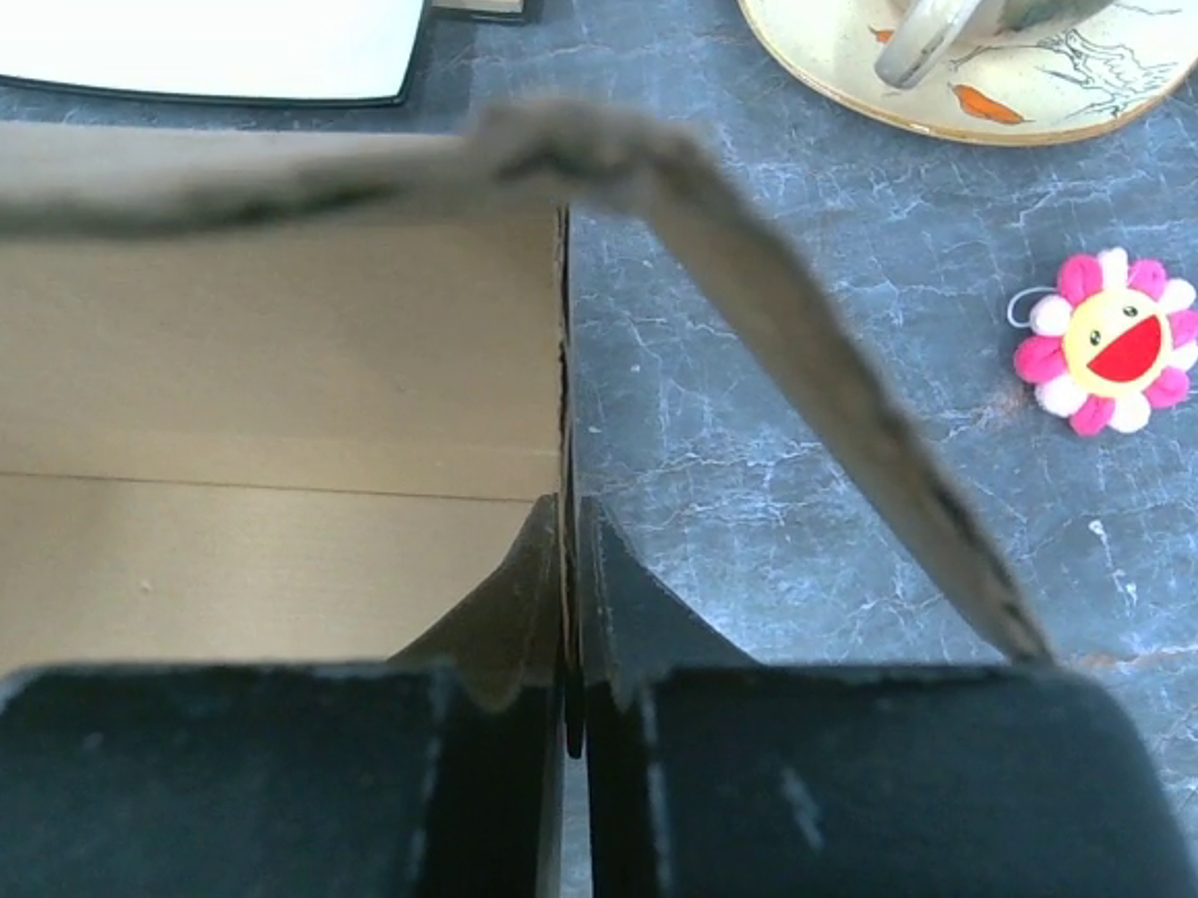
To grasp the flower toy at (x=1112, y=350), the gripper must open about 66 mm.
From the lens, the flower toy at (x=1112, y=350) is about 290 mm away.
The picture puts the box at (x=251, y=447) at a depth of 262 mm.
